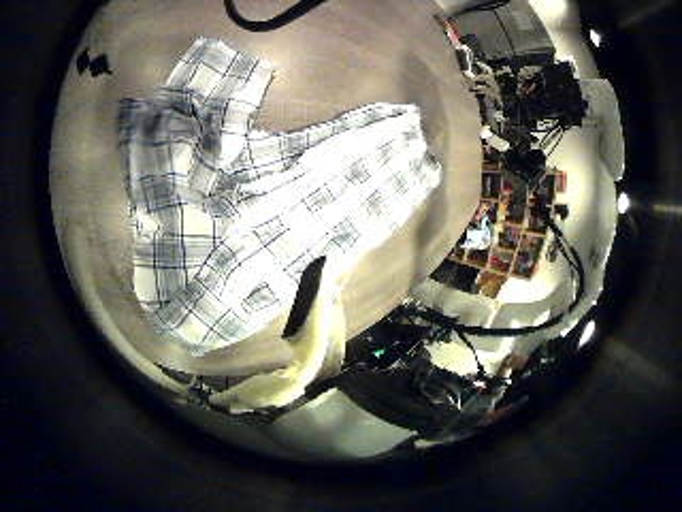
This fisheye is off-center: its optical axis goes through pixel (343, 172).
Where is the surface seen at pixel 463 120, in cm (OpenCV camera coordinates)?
(46.1, -20.0, 51.2)

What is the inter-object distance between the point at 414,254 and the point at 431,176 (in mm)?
198

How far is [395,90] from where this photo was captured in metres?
0.281

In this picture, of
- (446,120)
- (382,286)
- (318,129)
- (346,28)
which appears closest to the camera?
(318,129)

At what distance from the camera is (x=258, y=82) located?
13.7 centimetres

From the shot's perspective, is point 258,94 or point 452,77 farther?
point 452,77

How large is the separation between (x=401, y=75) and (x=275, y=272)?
39.4 centimetres

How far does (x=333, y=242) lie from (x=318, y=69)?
228mm

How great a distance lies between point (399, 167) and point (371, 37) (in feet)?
0.831

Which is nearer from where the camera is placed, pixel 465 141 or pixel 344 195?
pixel 344 195

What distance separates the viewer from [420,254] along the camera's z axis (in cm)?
36.3

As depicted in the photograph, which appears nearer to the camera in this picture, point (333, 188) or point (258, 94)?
point (258, 94)

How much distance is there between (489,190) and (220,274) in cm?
261.6

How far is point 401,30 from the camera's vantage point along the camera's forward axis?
11.81 inches

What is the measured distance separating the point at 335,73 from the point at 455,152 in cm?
44.6

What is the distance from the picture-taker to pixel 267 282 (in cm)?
15.0

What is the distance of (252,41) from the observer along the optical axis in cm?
14.5

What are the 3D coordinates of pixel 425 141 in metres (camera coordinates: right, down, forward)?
(0.186, -0.070, 0.342)

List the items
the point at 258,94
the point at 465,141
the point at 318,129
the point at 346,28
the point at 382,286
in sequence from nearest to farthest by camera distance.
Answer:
the point at 258,94 < the point at 318,129 < the point at 346,28 < the point at 382,286 < the point at 465,141

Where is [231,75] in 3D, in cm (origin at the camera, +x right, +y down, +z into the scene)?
(-11.3, -9.8, 12.5)

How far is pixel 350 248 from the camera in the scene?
7.56 inches

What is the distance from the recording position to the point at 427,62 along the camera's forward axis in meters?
0.358

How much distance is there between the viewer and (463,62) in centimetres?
52.6
